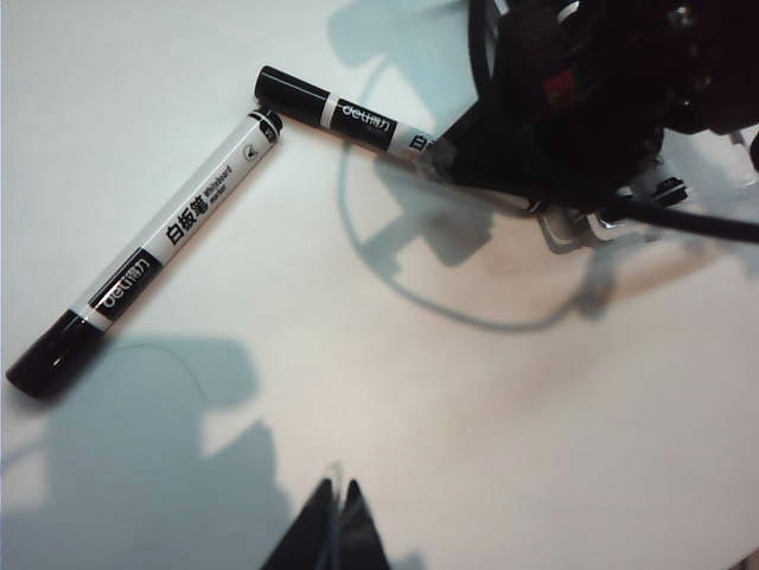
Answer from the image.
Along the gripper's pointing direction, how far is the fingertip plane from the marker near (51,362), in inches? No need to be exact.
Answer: That'd be 4 inches.
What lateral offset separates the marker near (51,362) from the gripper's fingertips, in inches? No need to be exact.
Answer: Around 4 inches left.
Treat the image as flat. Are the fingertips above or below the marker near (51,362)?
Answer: The fingertips appear below the marker near (51,362) in the image.
